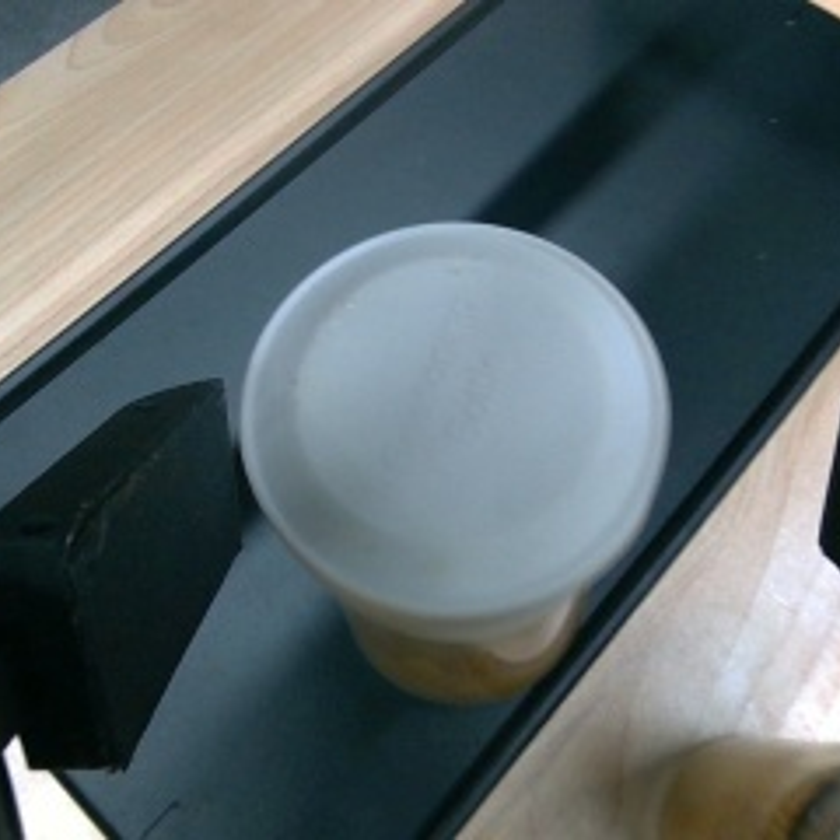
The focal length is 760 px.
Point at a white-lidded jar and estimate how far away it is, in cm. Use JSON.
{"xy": [456, 421], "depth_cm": 11.4}
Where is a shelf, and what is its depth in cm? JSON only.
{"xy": [778, 159], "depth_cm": 31.3}
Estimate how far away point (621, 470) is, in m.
0.111
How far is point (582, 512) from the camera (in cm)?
10.8
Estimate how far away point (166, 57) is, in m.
0.348
